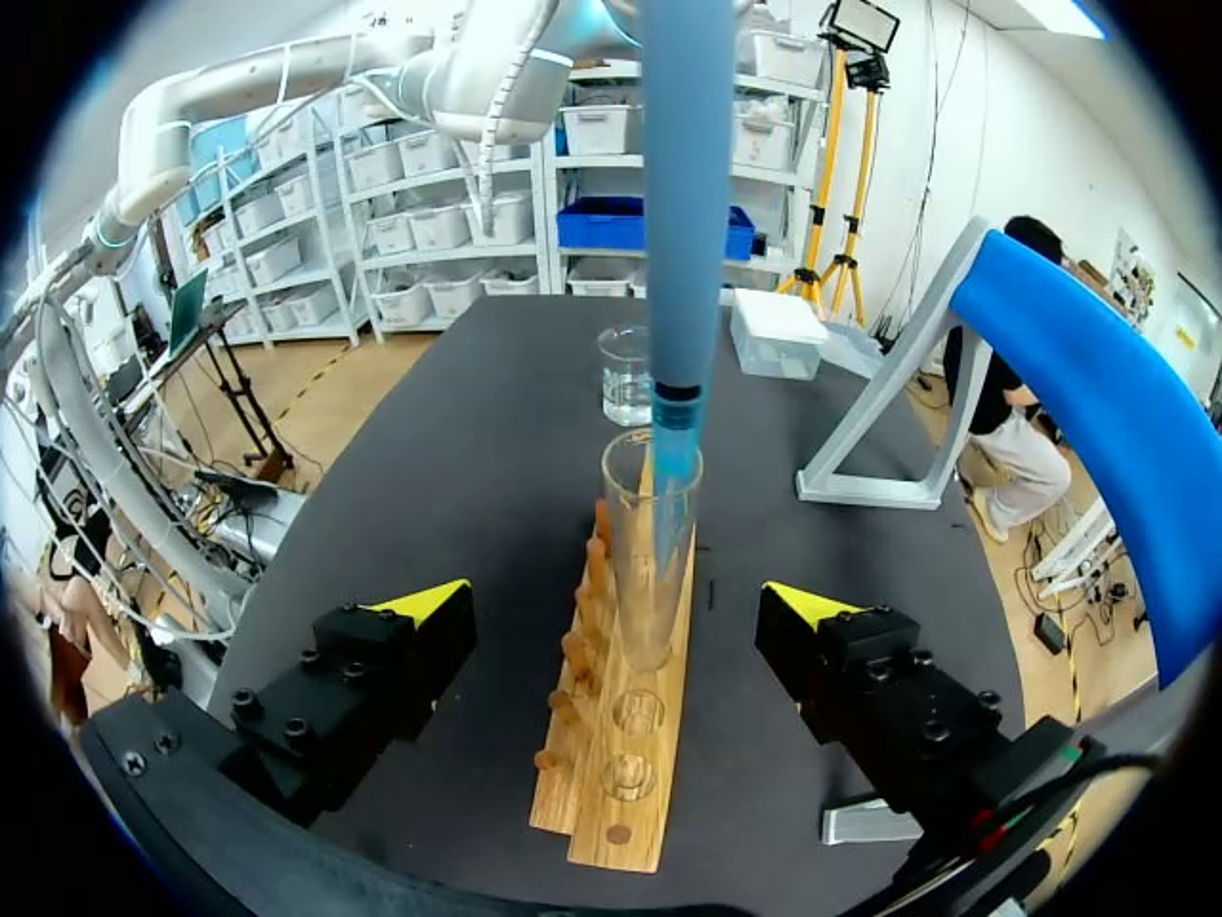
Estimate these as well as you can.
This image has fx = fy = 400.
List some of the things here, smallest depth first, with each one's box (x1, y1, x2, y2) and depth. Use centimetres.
glass beaker: [598, 325, 653, 426], 38.3 cm
white plastic box: [731, 290, 829, 380], 43.6 cm
white storage bin: [733, 117, 794, 170], 120.5 cm
white storage bin: [559, 105, 640, 155], 129.1 cm
white storage bin: [397, 130, 458, 176], 139.8 cm
white storage bin: [348, 141, 403, 191], 140.1 cm
blue storage bin: [558, 197, 754, 260], 154.2 cm
white storage bin: [462, 191, 533, 245], 156.3 cm
white storage bin: [409, 204, 472, 250], 162.9 cm
white storage bin: [367, 212, 414, 256], 173.4 cm
white storage bin: [481, 271, 540, 296], 186.2 cm
white storage bin: [567, 258, 632, 298], 190.7 cm
white storage bin: [422, 269, 485, 319], 192.9 cm
white storage bin: [286, 283, 338, 327], 209.5 cm

